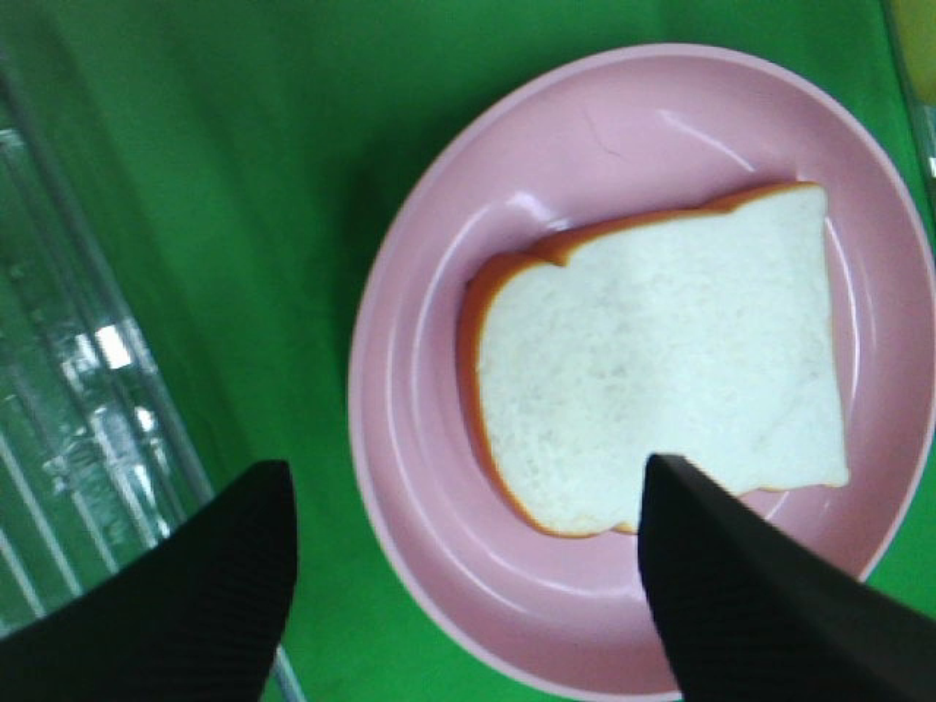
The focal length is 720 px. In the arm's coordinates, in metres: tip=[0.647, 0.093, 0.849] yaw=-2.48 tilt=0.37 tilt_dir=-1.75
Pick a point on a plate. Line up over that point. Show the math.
Plate: pixel (632, 130)
Going straight down, the gripper lands at: (369, 391)
Gap right in the image: about 0.088 m
Gap up in the image: about 0.081 m
Image right, in the arm's axes = (cos(yaw), sin(yaw)) = (cos(-2.48), sin(-2.48)) = (-0.789, -0.614)
Image up, in the arm's axes = (-sin(yaw), cos(yaw)) = (0.614, -0.789)
Move = gap right * image right + gap up * image up = 0.088 * (-0.789, -0.614) + 0.081 * (0.614, -0.789) = (-0.020, -0.118) m
New position = tip + move = (0.647, 0.093) + (-0.020, -0.118) = (0.627, -0.025) m
Distance to move = sqrt((-0.020)^2 + (-0.118)^2) = 0.120 m
Already lined up (within 0.02 m)? 0.120 >= 0.02, so no
